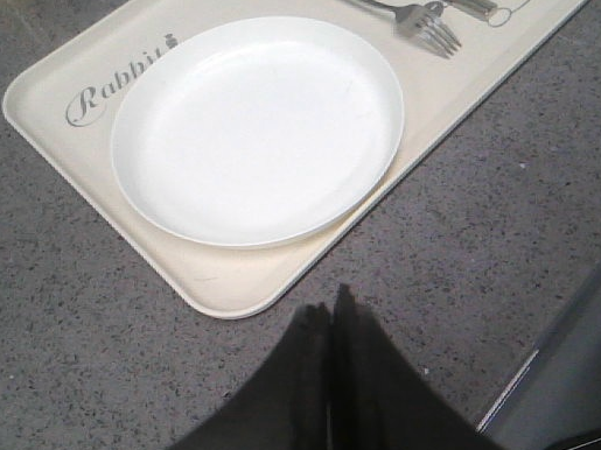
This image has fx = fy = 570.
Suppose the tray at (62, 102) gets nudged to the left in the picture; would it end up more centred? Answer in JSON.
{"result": "no"}
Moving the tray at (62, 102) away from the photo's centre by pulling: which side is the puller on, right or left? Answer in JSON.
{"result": "left"}
